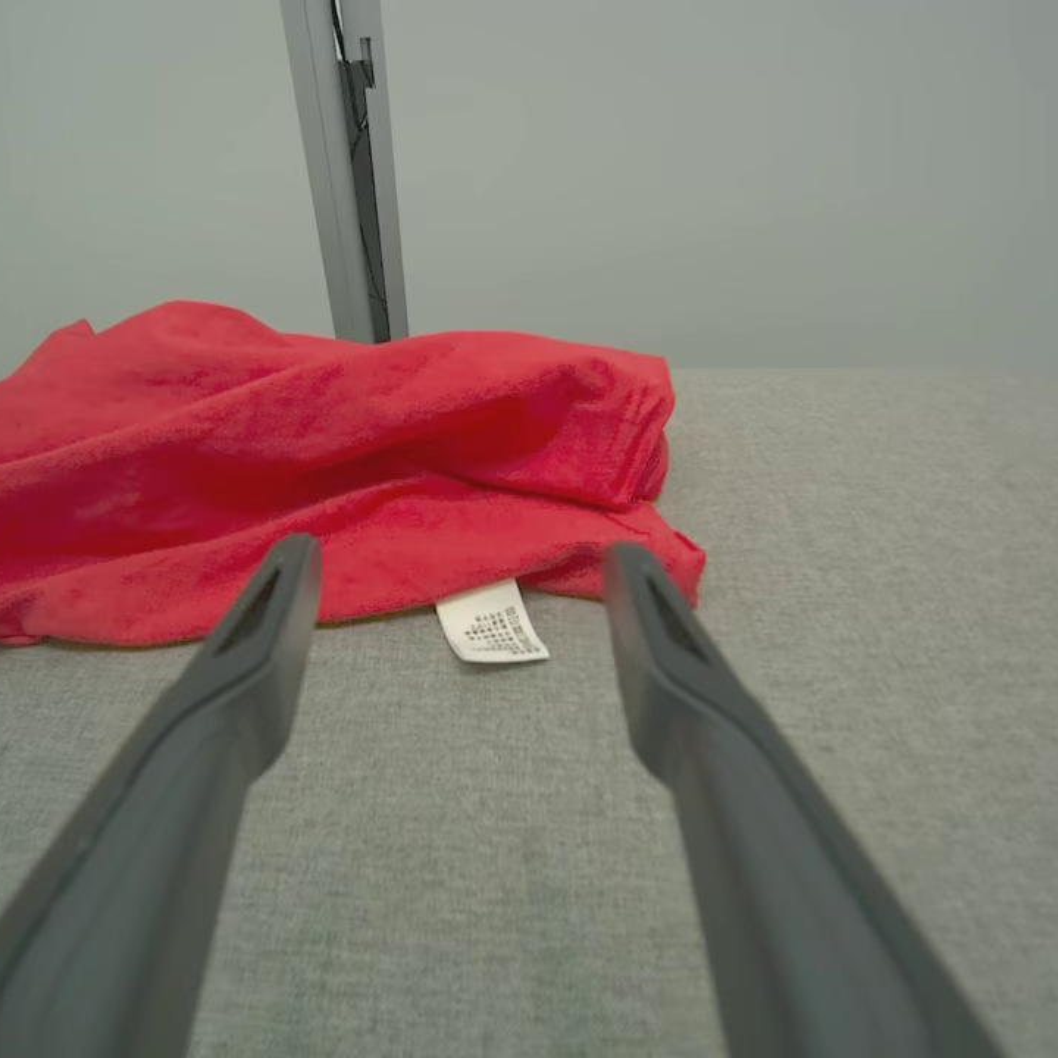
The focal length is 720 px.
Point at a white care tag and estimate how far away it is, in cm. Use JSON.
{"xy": [482, 614], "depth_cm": 21.6}
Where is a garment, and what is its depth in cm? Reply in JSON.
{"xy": [71, 516], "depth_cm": 22.7}
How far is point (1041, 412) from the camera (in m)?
0.327
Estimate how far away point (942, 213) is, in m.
0.585
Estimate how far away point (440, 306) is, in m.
0.670
